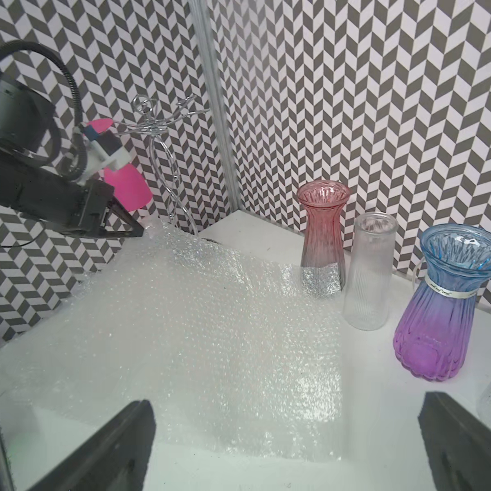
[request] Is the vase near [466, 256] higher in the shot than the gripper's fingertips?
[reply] yes
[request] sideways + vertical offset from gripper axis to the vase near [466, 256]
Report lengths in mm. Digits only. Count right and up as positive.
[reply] (+260, -73)
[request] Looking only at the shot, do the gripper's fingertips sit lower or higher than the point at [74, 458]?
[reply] higher
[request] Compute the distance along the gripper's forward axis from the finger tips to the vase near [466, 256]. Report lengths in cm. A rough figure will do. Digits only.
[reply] 25
